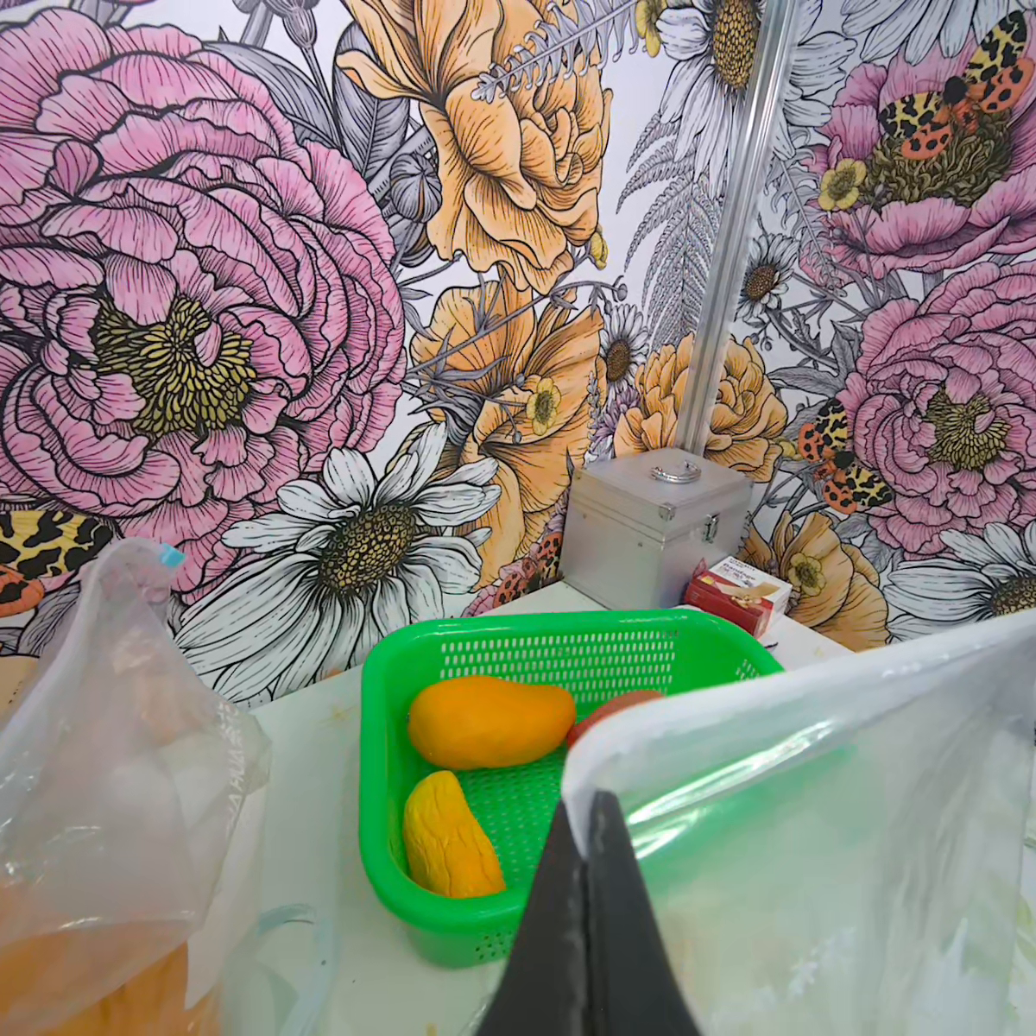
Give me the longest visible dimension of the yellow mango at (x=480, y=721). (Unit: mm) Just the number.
143
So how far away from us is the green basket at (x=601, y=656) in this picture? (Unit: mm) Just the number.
584
